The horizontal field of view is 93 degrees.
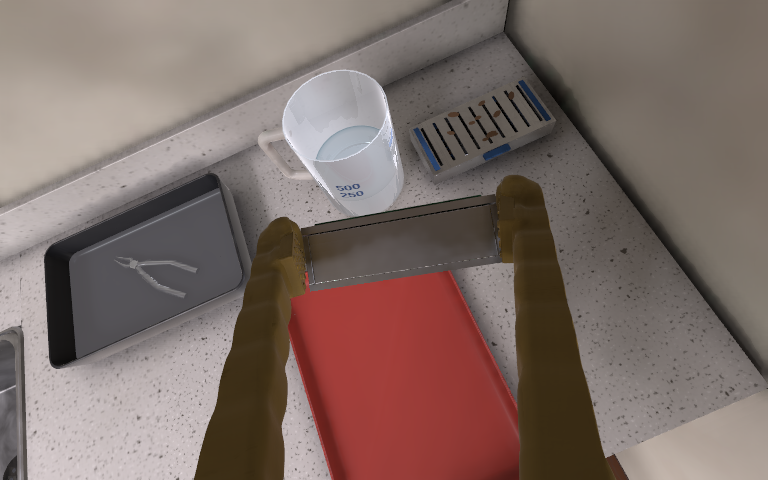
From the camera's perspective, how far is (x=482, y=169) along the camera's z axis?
549 millimetres

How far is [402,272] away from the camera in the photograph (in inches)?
6.54

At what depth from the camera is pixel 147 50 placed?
0.447 meters

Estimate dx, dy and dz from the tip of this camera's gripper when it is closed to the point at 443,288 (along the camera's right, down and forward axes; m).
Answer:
(0.074, 0.075, 0.325)

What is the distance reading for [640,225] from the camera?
19.16 inches

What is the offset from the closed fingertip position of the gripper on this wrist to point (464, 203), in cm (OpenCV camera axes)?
(3.0, -0.7, -1.0)

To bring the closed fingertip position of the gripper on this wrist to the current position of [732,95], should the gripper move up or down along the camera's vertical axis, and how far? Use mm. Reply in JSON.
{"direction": "up", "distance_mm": 120}

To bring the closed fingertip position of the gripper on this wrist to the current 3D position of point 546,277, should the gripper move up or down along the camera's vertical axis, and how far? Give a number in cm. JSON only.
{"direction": "down", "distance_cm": 1.9}

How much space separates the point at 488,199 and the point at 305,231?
0.085 metres

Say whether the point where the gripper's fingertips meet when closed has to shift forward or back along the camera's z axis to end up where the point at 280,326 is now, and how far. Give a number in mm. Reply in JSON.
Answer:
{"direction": "back", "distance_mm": 64}

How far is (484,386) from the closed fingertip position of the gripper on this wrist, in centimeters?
35.7

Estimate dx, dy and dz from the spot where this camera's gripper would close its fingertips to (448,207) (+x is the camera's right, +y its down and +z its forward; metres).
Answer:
(0.023, -0.006, -0.009)

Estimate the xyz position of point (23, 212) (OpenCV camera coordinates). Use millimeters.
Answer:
(-558, -43, 569)

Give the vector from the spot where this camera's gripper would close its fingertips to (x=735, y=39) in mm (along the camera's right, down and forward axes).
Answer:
(287, -159, 134)

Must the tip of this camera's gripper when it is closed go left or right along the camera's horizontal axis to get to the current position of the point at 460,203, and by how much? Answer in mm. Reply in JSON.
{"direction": "right", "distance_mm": 28}

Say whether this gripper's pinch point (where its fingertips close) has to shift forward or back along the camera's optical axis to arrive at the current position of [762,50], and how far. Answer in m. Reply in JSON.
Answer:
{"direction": "forward", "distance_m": 0.119}

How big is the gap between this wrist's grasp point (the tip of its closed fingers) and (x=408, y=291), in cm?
34.2

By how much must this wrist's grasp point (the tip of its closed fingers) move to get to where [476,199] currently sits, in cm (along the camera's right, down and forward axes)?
(3.5, -0.9, -1.1)
